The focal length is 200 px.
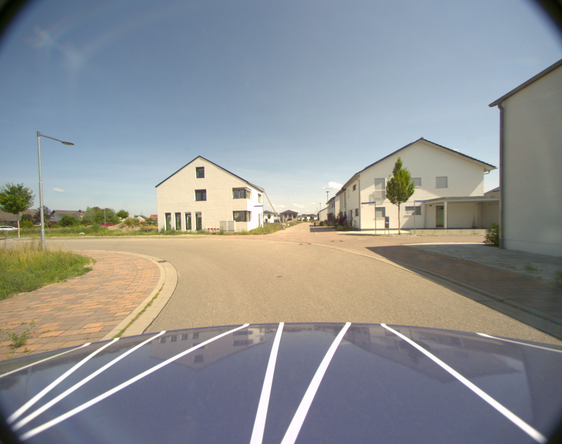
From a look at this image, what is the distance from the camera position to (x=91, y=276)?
6594 mm

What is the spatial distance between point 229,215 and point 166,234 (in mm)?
6962

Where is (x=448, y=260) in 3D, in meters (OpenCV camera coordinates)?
(5.82, 1.28, 6.92)

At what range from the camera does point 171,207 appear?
25093mm

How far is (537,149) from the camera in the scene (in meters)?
6.73

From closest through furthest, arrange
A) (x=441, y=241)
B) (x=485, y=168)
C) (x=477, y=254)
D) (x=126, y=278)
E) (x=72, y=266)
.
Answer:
(x=126, y=278), (x=72, y=266), (x=477, y=254), (x=441, y=241), (x=485, y=168)

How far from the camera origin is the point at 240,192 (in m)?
24.0

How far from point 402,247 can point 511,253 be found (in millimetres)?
3627

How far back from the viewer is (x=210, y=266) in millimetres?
7801

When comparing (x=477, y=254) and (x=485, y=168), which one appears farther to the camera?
(x=485, y=168)

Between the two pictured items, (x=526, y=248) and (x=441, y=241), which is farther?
(x=441, y=241)

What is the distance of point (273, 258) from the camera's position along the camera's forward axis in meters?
8.89

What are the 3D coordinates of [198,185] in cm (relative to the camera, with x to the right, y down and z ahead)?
(-1043, -482, 2447)

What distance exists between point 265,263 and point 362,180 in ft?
55.7

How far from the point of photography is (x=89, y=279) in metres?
6.22

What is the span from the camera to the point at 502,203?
308 inches

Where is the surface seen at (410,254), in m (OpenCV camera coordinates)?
(5.41, 1.27, 8.32)

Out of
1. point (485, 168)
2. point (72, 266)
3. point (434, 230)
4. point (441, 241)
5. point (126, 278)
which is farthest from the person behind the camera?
point (485, 168)

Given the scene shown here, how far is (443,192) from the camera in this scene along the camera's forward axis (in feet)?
65.0

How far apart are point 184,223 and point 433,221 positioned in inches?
1104

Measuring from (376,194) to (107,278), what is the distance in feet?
71.6

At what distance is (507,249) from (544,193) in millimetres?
2354

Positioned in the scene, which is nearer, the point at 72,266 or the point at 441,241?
the point at 72,266
